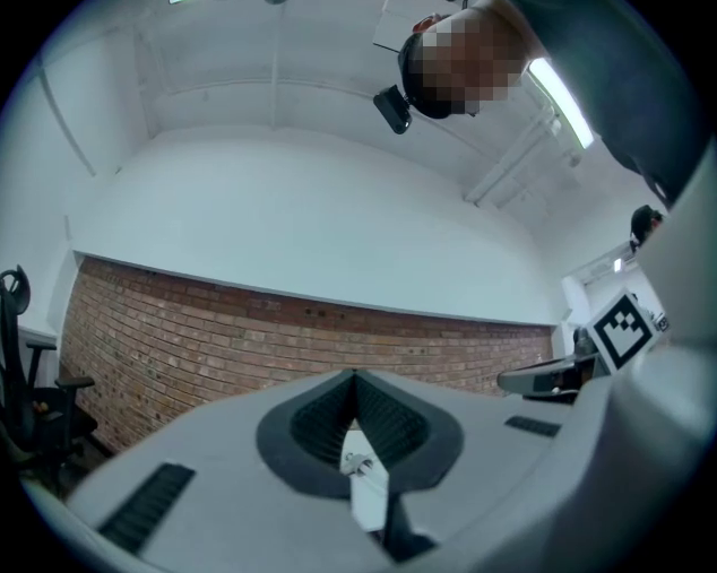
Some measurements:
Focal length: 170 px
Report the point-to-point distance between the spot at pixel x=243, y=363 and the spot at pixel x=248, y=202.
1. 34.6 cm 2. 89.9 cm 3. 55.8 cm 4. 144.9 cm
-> 2
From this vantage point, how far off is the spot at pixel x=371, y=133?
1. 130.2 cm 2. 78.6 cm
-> 1
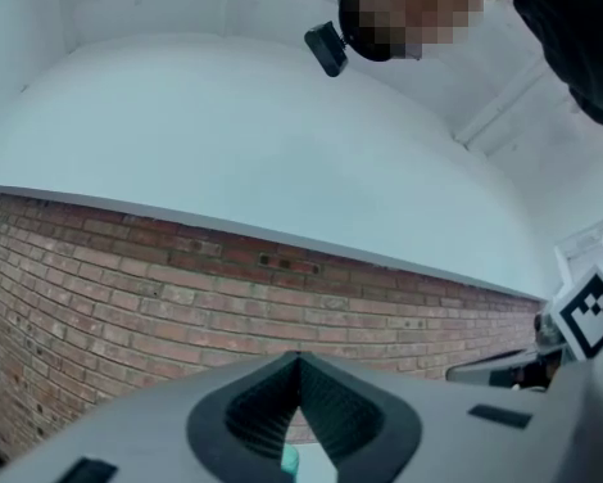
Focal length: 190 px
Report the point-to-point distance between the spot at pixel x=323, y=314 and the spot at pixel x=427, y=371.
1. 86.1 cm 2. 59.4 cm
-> 2
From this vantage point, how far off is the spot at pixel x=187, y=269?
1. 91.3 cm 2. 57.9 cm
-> 2
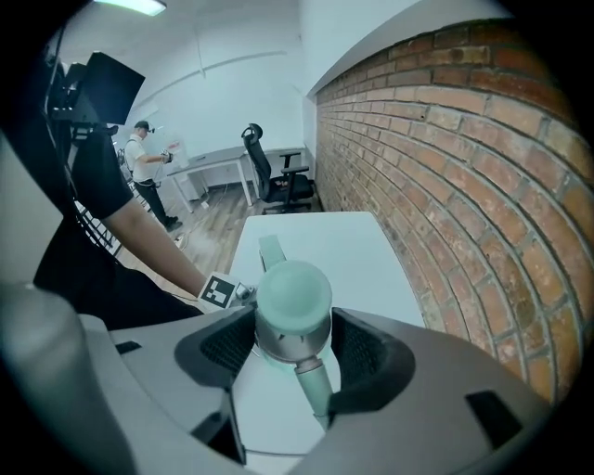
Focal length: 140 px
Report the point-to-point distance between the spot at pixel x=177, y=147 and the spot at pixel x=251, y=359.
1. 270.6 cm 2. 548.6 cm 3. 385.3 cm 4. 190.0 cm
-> 1
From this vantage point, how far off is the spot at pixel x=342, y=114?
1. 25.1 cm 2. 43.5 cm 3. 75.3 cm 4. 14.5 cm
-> 3
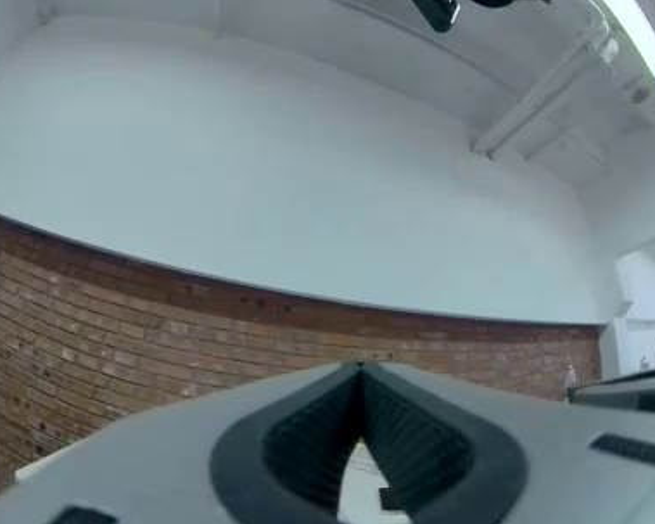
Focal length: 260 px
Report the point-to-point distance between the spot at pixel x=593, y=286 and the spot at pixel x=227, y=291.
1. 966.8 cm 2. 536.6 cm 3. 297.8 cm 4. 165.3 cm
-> 3
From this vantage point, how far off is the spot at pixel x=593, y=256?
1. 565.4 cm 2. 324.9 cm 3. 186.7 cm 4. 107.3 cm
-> 3
